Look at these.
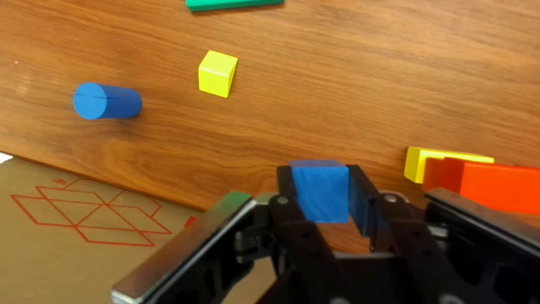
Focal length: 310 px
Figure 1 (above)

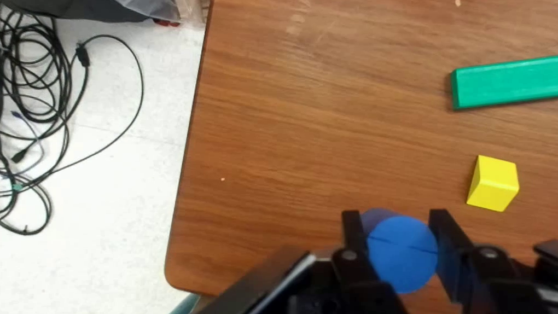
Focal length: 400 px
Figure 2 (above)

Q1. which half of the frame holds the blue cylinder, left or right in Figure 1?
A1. Left.

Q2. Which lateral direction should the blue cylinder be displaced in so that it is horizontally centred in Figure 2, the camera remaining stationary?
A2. Left.

